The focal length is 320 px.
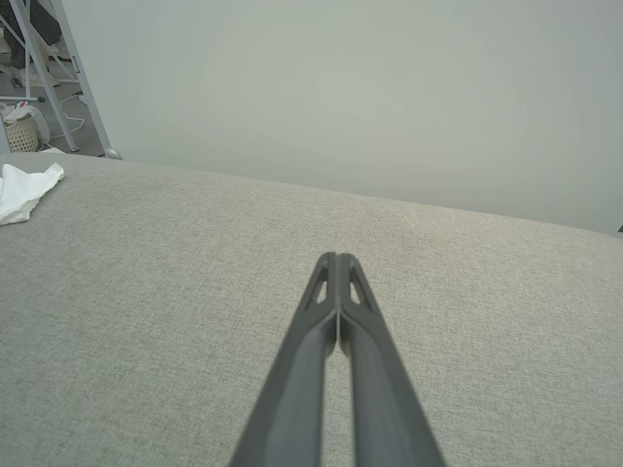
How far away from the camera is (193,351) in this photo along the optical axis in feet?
0.748

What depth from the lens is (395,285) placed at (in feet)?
0.930

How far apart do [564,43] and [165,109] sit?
0.677 metres

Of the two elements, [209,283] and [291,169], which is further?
[291,169]

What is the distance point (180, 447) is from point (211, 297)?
0.351 feet

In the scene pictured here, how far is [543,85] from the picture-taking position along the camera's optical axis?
0.424 meters

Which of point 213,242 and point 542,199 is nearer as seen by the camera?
point 213,242

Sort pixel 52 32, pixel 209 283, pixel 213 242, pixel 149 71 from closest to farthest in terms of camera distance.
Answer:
pixel 209 283, pixel 213 242, pixel 149 71, pixel 52 32

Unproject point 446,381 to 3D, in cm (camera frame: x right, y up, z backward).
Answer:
(9.4, -10.3, -21.7)

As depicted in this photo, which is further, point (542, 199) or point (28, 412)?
point (542, 199)

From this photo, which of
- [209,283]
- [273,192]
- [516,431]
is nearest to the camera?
[516,431]

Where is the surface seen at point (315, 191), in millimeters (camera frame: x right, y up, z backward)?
(6, 54, -414)

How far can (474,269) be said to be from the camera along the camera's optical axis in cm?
30.7

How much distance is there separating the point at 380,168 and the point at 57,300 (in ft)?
1.602

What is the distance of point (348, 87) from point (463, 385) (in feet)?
1.497

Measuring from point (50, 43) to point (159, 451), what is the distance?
2449 mm

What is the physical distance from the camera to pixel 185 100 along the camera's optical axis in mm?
623

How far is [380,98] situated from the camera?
0.506 metres

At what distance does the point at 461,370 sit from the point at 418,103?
409 millimetres

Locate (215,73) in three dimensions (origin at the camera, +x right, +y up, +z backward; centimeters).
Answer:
(-17.1, 28.6, -57.1)

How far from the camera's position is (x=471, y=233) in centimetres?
35.6

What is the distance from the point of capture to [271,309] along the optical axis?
10.05 inches

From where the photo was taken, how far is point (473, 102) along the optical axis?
466mm
